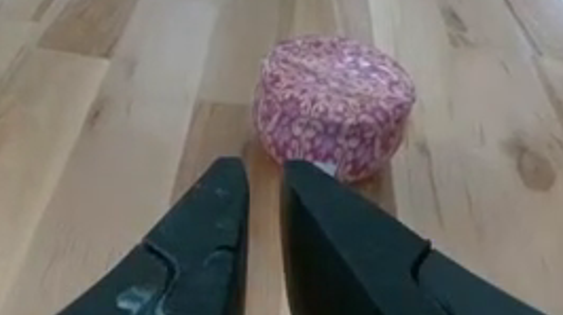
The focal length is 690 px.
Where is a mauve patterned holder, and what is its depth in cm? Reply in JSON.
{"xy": [337, 89], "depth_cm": 26.2}
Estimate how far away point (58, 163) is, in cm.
26.8
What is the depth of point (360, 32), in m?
0.380
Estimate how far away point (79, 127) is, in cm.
28.8
